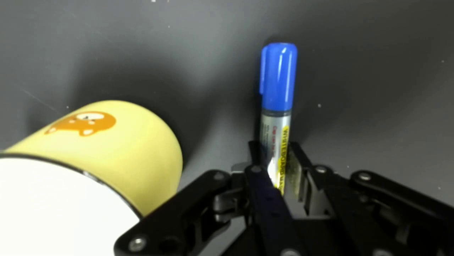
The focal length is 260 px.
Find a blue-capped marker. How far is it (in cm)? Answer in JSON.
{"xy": [279, 52], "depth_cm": 14.1}
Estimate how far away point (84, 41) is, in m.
0.163
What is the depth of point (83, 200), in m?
0.105
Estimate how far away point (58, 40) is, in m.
0.164
